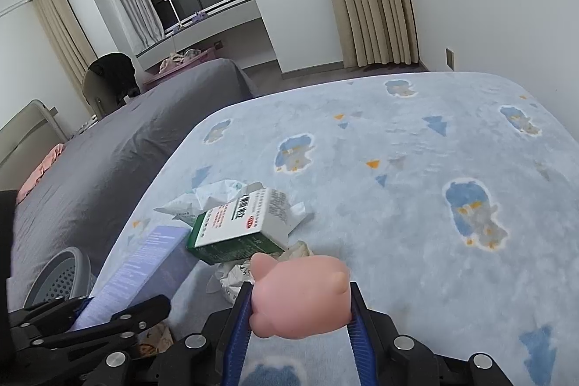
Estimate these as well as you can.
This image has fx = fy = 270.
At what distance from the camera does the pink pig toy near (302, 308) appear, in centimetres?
9.3 centimetres
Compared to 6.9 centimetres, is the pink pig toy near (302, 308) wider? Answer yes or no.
no
